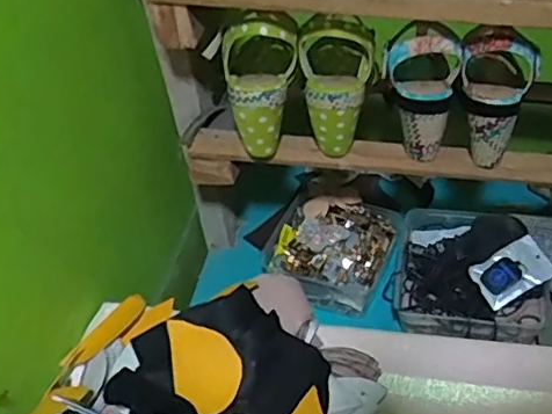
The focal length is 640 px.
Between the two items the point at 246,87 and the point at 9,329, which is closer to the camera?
the point at 9,329

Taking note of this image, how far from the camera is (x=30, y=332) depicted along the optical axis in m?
0.626

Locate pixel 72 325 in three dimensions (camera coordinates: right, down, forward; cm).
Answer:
(-20.9, 12.5, 71.7)

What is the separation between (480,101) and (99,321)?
0.460 metres

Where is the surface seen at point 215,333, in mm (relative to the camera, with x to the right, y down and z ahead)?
(-51, 109, 566)

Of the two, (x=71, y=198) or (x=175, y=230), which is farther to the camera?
(x=175, y=230)

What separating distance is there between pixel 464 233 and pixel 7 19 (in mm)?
595

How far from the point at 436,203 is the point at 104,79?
0.523 metres

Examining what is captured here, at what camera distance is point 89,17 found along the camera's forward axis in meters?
0.683

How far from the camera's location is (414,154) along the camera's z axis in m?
0.704

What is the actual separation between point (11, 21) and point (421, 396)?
509mm

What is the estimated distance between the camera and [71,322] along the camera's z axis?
2.348 ft

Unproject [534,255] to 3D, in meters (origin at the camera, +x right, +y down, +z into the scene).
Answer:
(0.334, 0.063, 0.795)

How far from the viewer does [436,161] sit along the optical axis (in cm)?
69.9

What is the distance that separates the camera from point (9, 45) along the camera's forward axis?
0.616m

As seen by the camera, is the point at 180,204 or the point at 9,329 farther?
the point at 180,204

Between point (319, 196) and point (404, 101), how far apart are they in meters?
0.315

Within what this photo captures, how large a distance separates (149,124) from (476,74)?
0.403 meters

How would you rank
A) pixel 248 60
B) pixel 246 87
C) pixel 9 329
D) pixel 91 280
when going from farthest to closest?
pixel 248 60
pixel 91 280
pixel 246 87
pixel 9 329

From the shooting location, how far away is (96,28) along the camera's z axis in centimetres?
69.7

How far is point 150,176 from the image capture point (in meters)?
0.829

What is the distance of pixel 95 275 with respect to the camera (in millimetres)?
758

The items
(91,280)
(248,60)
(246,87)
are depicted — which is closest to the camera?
(246,87)
